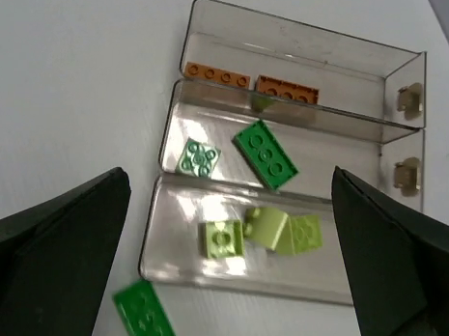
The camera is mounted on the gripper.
**with the gripper stationary, does the green brick at (259, 147) need to move left to line up with it? (yes/no)**
yes

**How should the gripper move sideways to line up with the bright green lego at (143, 316): to the left or to the right?**
left

**To bring the bright green lego at (143, 316) to the orange-brown lego at (218, 72), is the motion to the right or to the left in the image?**
right

**With the orange-brown lego at (218, 72) as the fixed target, is the green brick at (259, 147) moved down or up in the image?**
up

